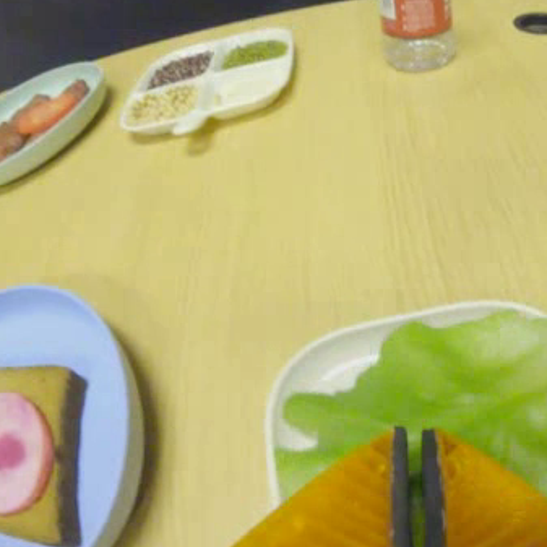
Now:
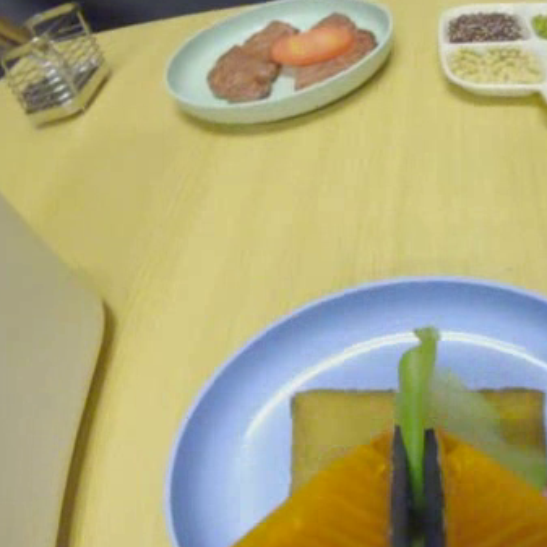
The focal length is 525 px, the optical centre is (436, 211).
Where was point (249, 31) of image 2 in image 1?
[17, 106]
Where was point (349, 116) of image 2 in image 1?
[59, 168]
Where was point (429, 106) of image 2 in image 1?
[111, 151]
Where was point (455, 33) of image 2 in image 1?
[153, 80]
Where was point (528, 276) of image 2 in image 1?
[114, 288]
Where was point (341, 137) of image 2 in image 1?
[47, 189]
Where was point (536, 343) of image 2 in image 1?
[83, 339]
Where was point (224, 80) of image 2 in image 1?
out of view
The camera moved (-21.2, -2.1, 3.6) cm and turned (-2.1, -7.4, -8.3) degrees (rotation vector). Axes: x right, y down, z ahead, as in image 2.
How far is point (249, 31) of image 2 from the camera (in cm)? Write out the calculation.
Match in image 1: (17, 106)
Lens distortion: too large to triangulate
Depth by eye ≈ 47.1 cm
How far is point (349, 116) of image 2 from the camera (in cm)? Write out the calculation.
Match in image 1: (59, 168)
Lens distortion: too large to triangulate
Depth by eye ≈ 38.1 cm
